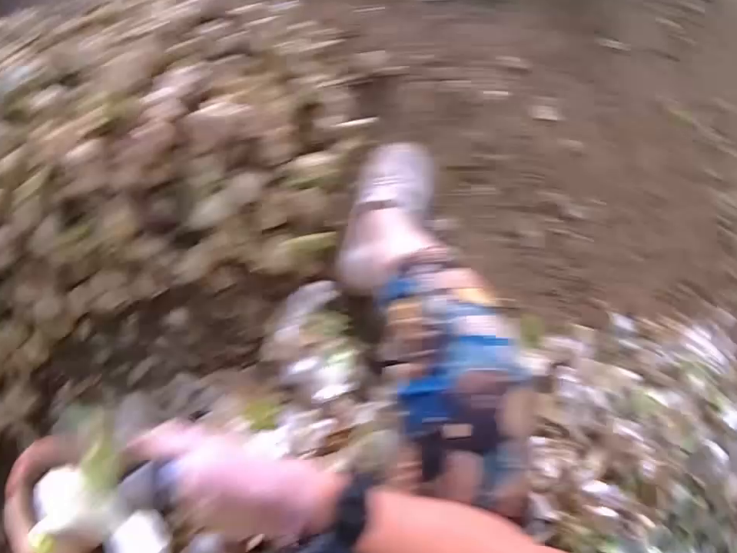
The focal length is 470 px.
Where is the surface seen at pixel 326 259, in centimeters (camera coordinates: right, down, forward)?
(-5.5, -2.3, 61.6)

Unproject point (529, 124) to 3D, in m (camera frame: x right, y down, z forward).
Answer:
(0.282, -0.269, 0.761)

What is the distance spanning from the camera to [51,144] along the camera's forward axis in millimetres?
472

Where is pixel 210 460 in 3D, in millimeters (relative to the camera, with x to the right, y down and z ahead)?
(-83, 95, 225)

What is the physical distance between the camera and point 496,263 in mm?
727

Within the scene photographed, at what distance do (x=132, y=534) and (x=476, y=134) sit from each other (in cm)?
73.4

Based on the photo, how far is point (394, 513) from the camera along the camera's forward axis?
0.855 ft

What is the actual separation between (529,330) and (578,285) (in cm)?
12.1

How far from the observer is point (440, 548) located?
0.809ft

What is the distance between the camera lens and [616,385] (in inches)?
26.57

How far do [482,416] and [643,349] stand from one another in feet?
1.873

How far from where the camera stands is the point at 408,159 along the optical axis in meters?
0.674

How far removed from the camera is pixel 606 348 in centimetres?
70.7

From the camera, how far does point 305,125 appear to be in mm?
658

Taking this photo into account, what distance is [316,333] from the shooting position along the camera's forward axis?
0.614 metres
